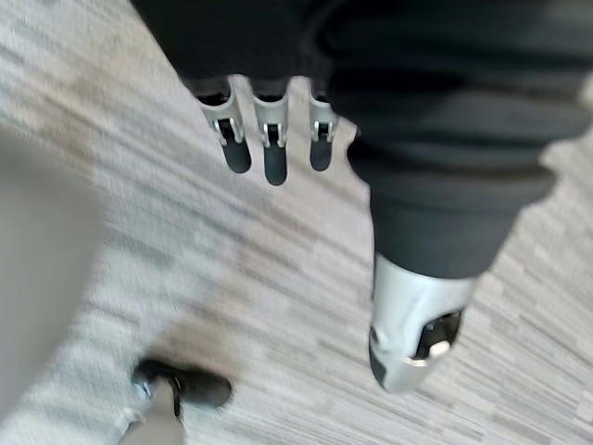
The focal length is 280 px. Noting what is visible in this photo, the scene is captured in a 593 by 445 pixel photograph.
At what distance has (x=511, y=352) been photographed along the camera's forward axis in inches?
31.75

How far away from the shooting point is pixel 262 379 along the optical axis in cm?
57.8

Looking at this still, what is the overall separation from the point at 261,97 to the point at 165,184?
0.440 metres

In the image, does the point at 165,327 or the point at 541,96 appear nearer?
the point at 541,96

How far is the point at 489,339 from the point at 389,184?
3.033ft

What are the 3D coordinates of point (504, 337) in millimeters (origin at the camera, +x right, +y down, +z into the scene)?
(568, 304, 797)

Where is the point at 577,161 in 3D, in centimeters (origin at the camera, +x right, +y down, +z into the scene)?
(94.5, -23.7, 96.7)

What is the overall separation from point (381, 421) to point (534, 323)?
567 mm

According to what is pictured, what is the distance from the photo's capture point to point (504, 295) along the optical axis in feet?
2.633

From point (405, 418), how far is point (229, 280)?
0.550 metres

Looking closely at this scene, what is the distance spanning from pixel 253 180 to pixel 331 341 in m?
0.388

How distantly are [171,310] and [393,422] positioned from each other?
1.890 ft

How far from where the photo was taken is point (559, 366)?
0.882 meters

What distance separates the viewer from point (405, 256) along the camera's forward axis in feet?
0.220

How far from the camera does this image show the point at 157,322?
52.1 centimetres

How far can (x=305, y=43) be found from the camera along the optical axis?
0.063 meters

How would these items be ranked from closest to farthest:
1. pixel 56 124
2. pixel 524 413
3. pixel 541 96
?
pixel 541 96, pixel 56 124, pixel 524 413

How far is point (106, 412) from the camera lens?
49.5cm

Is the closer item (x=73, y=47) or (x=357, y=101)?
(x=357, y=101)

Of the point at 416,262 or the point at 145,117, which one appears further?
the point at 145,117

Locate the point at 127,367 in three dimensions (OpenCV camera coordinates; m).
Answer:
(-0.316, 0.246, 0.506)

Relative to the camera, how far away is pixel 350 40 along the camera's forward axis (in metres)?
0.055

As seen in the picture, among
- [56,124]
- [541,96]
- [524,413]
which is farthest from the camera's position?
[524,413]
